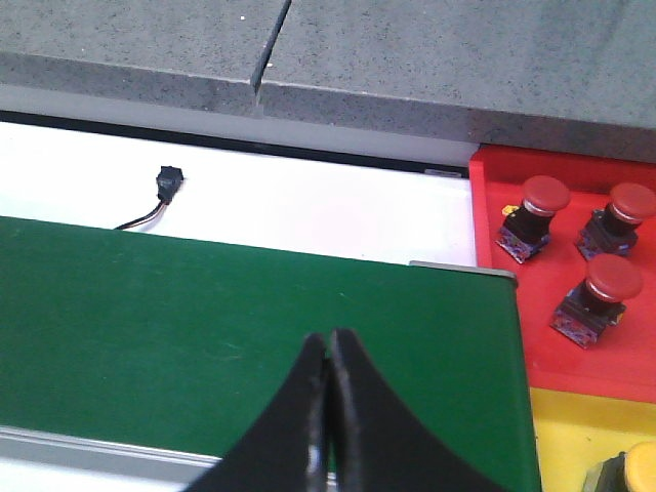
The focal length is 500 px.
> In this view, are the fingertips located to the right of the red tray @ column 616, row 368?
no
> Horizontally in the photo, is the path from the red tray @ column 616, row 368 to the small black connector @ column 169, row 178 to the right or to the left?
left
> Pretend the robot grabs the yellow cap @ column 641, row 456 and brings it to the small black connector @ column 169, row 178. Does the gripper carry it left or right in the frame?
left
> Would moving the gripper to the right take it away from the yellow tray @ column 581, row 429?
no
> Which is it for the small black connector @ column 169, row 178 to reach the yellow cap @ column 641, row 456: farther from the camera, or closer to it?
closer
